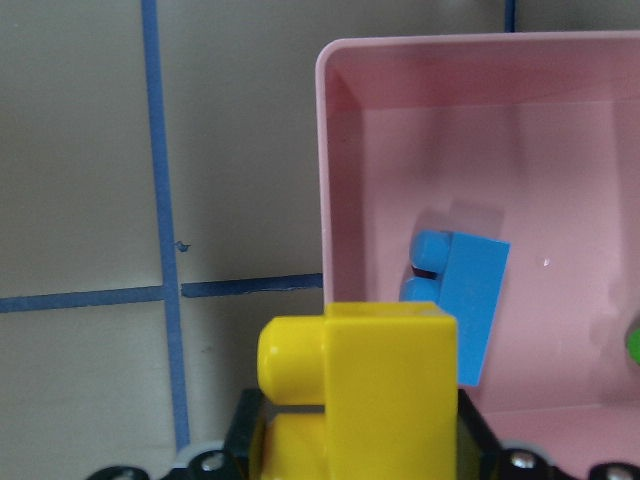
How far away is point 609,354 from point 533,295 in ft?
0.24

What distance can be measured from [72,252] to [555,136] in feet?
1.13

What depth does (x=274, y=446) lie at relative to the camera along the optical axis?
0.14 m

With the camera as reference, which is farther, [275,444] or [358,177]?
[358,177]

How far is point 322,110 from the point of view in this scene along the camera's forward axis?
0.704 feet

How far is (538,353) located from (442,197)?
0.13m

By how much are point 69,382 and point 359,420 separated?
0.27 meters

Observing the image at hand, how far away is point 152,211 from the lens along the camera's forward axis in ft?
1.04

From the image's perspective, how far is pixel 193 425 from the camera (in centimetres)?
32.5

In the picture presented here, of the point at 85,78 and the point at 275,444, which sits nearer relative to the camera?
the point at 275,444

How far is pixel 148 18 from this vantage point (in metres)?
0.31

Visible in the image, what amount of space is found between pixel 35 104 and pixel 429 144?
267 millimetres

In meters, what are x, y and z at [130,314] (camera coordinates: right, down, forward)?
(-0.132, 0.050, 0.319)

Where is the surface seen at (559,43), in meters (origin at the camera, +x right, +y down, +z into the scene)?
(0.117, -0.098, 0.229)

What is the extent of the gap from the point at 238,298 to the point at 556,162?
243mm

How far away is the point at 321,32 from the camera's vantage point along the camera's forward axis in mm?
317

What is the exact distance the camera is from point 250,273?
322 millimetres

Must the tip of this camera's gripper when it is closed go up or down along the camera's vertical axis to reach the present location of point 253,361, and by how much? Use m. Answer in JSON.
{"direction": "down", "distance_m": 0.026}

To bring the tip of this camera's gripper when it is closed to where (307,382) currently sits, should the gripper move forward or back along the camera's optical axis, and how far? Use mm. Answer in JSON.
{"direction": "back", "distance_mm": 23}

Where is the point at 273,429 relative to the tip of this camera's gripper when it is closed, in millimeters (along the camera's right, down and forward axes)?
(-27, 0, -18)

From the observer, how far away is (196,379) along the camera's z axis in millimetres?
324

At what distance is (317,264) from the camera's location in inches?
12.74

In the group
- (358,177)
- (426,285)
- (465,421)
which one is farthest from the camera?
(358,177)

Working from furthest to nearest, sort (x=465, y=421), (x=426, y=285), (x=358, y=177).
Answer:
(x=358, y=177), (x=426, y=285), (x=465, y=421)

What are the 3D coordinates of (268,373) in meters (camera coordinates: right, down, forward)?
(-0.016, 0.039, 0.139)

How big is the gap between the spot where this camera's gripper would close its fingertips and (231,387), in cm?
18.7
